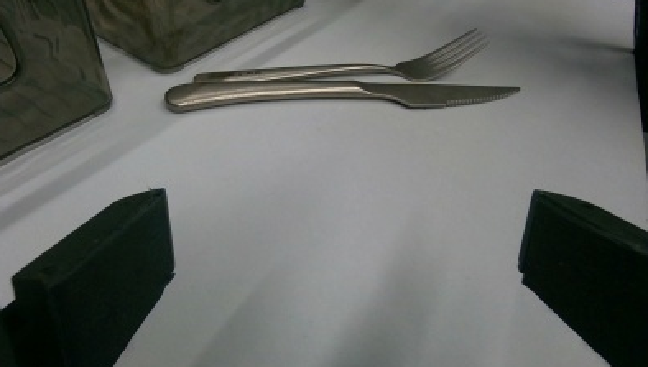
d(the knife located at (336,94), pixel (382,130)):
3.6 cm
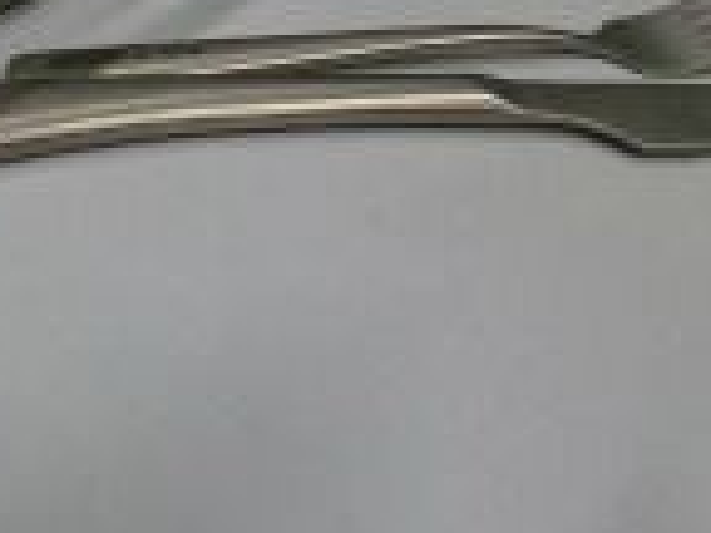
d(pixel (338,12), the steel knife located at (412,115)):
4.4 cm
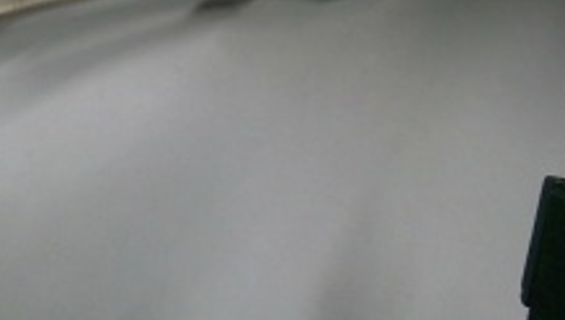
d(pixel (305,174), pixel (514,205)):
6.7 cm
